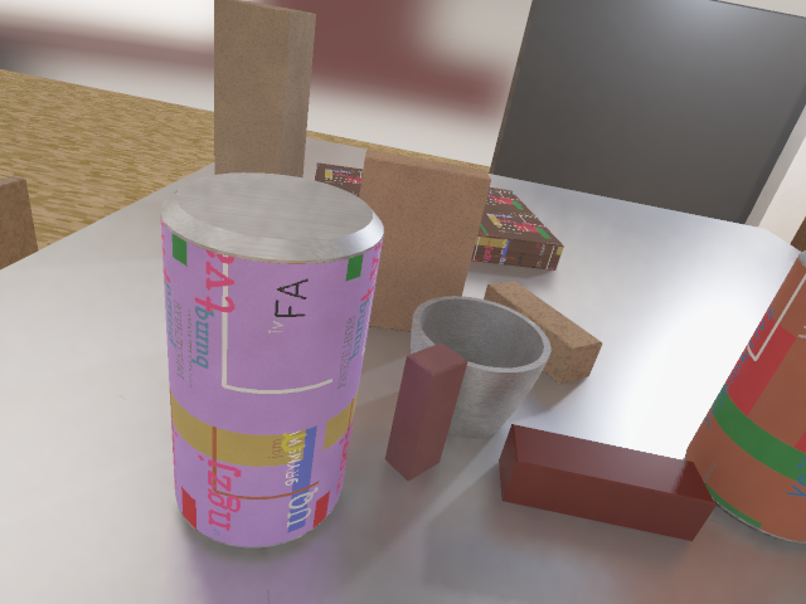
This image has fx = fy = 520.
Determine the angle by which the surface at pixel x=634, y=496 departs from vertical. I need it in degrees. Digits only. 0
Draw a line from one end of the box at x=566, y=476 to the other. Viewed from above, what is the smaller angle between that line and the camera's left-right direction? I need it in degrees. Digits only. 6
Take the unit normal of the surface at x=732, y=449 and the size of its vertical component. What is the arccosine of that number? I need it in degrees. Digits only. 90
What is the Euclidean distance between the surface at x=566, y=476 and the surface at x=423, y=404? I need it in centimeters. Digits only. 6.8
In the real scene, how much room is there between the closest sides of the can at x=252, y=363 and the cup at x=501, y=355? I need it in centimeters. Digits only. 4.5
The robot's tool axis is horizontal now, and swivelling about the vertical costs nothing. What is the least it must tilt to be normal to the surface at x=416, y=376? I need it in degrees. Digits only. 0
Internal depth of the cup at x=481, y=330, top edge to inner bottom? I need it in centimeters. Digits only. 4.5
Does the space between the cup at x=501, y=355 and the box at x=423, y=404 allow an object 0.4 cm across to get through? yep
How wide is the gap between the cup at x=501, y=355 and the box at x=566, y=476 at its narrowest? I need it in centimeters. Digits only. 0.9
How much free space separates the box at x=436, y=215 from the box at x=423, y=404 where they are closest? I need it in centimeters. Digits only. 10.1
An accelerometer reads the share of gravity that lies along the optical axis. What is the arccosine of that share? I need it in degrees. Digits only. 62
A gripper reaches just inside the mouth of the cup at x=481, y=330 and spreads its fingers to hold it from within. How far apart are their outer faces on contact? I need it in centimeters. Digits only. 6.3
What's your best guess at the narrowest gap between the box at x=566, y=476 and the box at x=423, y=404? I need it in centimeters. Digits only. 2.9
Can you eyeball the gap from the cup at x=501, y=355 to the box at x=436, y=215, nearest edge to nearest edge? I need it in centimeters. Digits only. 3.4
